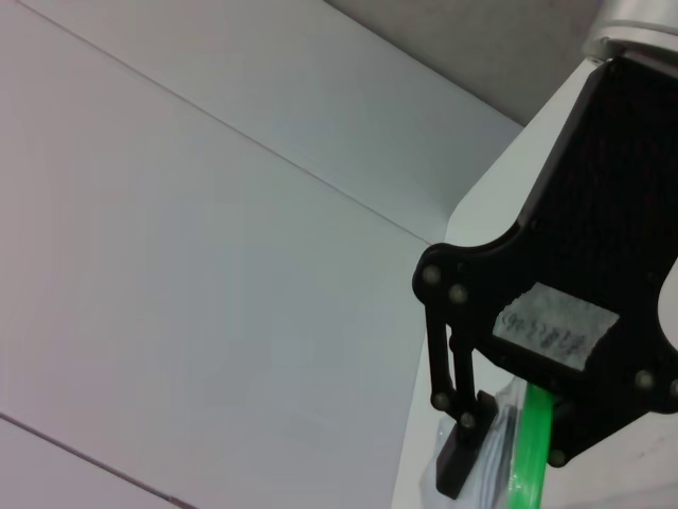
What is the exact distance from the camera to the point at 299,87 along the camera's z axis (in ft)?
2.236

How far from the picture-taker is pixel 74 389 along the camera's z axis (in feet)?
1.371

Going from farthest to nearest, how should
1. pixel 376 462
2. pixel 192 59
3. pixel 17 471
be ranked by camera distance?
pixel 192 59, pixel 376 462, pixel 17 471

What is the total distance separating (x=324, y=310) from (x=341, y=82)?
299mm

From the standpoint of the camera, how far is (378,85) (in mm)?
749

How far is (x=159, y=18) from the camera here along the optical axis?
2.086 ft

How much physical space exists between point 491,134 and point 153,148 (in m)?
0.428

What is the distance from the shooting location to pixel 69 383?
0.418m

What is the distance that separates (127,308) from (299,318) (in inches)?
5.31

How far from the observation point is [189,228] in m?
0.522

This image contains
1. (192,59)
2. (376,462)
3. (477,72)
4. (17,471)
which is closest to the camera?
(17,471)

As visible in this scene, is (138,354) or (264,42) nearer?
(138,354)

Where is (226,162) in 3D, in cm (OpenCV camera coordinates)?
(-9.5, -8.5, 57.8)

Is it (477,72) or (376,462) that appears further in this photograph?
(477,72)

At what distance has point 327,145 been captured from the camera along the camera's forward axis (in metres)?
0.654

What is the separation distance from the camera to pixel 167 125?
1.873ft

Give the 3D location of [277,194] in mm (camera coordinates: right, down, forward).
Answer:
(-50, -57, 586)

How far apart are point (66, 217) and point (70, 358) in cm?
11.2

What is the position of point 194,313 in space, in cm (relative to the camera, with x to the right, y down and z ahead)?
(-10.3, 4.2, 48.4)

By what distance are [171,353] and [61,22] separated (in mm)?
324

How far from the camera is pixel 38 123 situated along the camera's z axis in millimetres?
513

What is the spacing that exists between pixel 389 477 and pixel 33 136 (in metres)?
0.376

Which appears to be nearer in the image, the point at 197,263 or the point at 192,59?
the point at 197,263
